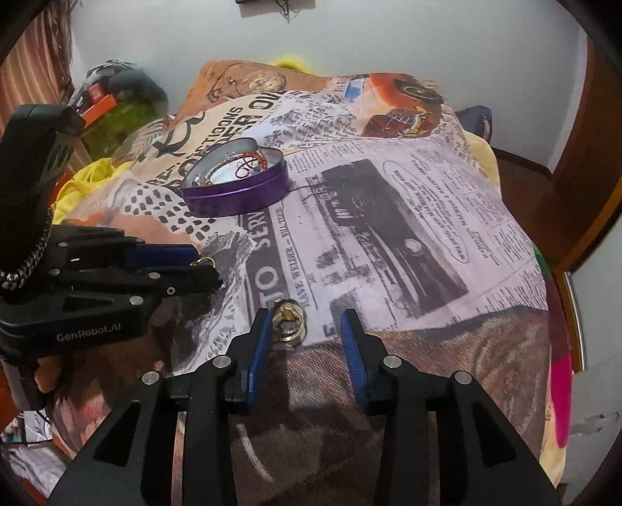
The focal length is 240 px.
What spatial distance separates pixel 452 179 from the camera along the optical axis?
208mm

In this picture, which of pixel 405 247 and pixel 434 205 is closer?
pixel 405 247

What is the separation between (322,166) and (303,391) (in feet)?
0.684

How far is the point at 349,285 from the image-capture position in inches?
5.53

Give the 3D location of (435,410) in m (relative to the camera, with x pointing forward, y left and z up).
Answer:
(0.062, -0.046, -0.053)

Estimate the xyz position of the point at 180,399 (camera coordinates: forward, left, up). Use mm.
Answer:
(62, 41, -47)

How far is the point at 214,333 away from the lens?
13.1cm

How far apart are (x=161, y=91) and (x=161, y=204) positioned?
166.9 centimetres

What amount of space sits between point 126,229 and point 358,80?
715mm

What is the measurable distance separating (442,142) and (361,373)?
1.141 ft

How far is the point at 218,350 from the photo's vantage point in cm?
12.2

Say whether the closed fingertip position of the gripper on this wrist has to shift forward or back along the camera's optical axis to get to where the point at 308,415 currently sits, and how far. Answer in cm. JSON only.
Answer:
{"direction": "back", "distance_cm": 3.1}

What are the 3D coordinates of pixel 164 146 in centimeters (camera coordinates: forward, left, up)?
(28.5, 20.6, 16.4)

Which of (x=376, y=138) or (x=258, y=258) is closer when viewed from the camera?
(x=258, y=258)

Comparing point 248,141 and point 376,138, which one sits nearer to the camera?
point 248,141

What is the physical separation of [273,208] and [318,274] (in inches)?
3.29

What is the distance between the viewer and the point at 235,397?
0.064m

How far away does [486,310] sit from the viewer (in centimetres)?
11.9

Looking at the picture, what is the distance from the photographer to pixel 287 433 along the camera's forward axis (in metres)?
0.092

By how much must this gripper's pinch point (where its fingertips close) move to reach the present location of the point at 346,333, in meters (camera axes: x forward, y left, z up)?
(-0.027, -0.018, 0.003)

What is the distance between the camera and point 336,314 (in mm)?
131

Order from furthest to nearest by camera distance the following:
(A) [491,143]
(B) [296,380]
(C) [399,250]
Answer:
(A) [491,143] → (C) [399,250] → (B) [296,380]

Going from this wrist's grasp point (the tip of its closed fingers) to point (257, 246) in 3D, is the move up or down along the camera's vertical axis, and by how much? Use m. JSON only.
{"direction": "up", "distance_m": 0.045}

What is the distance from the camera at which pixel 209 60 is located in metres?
1.020

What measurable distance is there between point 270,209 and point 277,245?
4.8 centimetres

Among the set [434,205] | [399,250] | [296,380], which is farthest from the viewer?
[434,205]

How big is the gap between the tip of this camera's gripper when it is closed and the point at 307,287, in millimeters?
24
